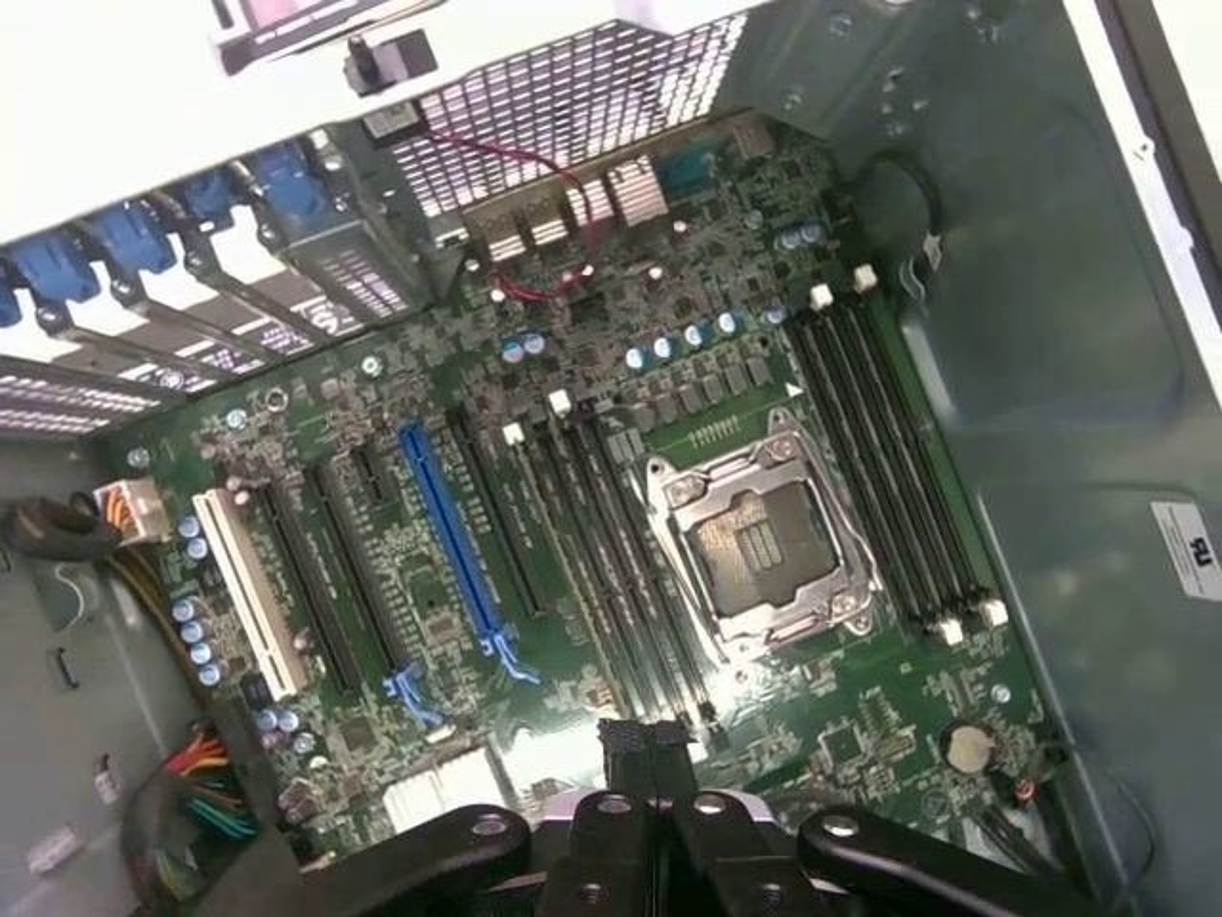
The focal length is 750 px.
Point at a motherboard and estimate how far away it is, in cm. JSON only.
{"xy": [655, 491], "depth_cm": 31.6}
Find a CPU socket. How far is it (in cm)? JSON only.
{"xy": [766, 549], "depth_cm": 31.8}
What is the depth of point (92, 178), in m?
0.159
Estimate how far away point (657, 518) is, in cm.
31.5
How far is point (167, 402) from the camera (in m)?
0.296
